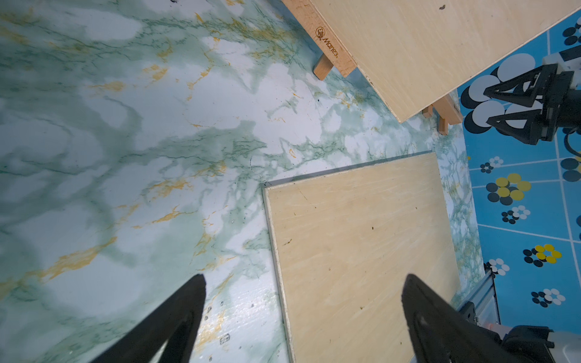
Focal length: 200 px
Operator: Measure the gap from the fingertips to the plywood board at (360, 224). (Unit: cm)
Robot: 22cm
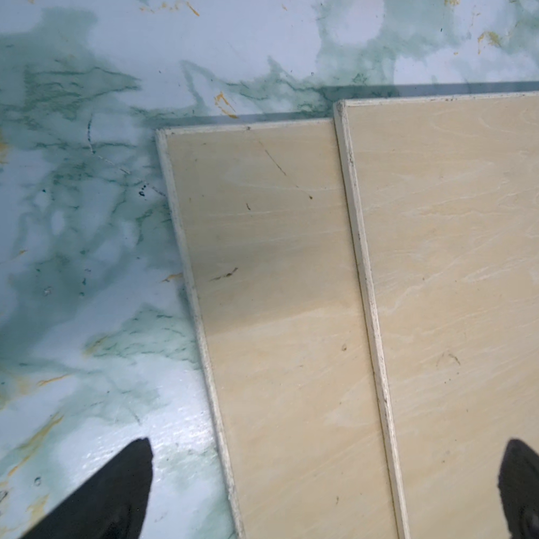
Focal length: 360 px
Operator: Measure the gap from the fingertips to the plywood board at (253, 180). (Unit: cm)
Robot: 11cm
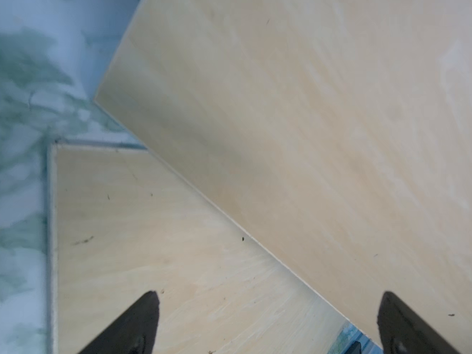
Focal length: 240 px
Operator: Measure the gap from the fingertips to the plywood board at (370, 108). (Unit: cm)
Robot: 11cm
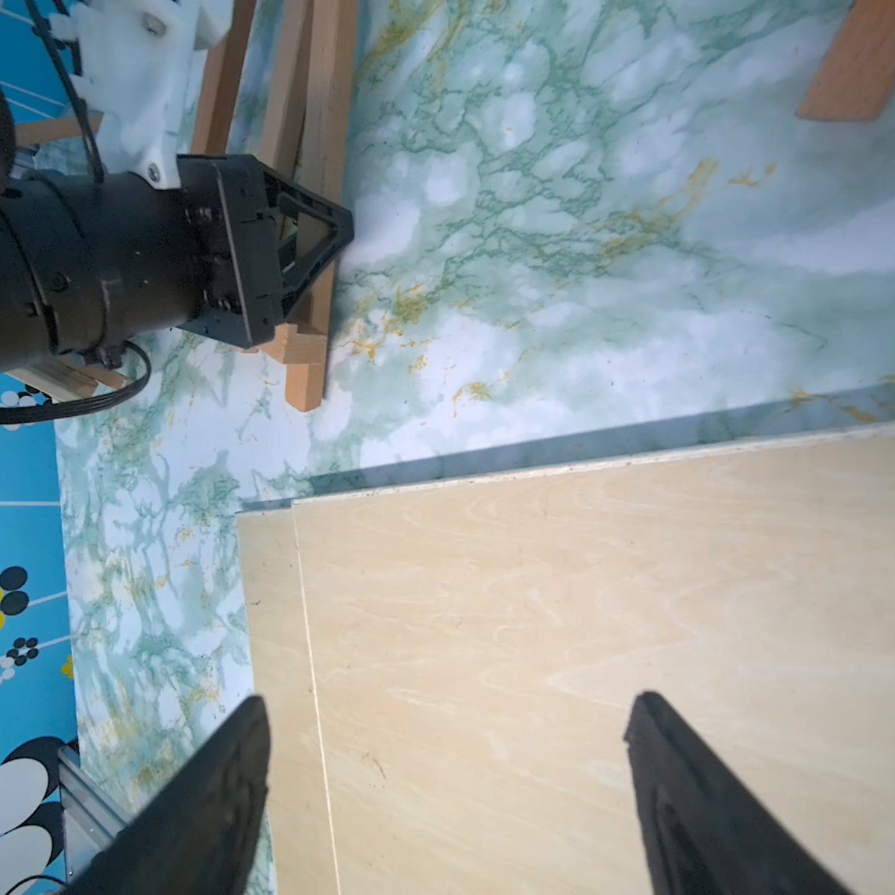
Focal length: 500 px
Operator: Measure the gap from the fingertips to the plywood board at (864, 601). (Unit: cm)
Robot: 13cm
